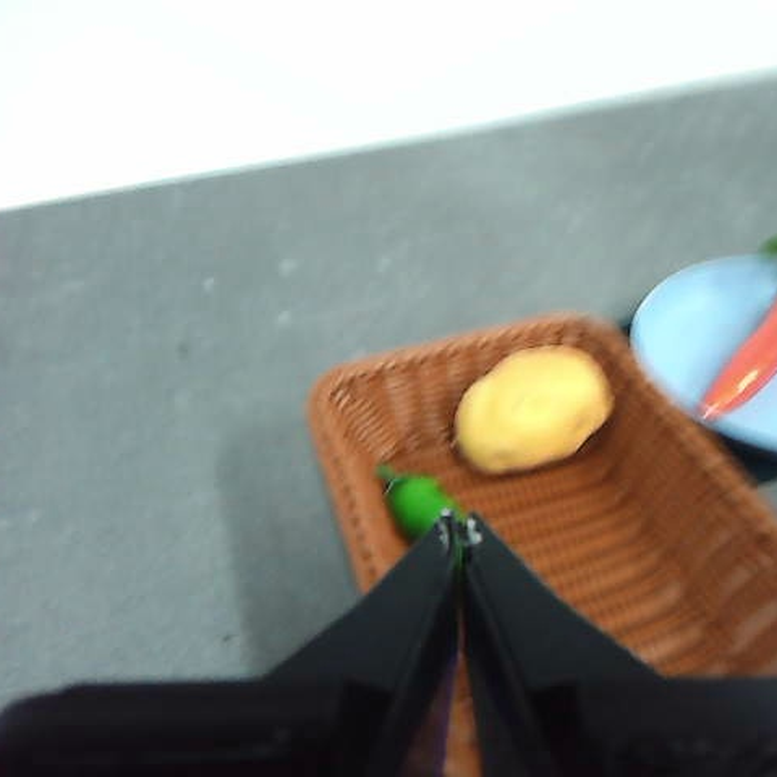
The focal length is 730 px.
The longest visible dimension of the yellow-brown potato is 9.2 cm.
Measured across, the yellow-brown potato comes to 6.5 cm.
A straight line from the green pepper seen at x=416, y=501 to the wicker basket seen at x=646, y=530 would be 12.8 cm long.
